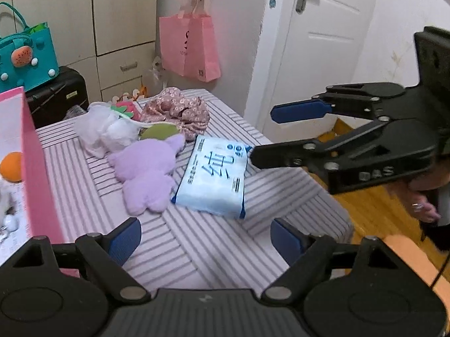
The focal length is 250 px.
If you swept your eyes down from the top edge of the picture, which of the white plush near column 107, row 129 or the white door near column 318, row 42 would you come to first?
The white door
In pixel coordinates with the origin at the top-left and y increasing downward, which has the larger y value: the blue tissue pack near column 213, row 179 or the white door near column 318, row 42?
The blue tissue pack
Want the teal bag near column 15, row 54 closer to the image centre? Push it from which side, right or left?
Left
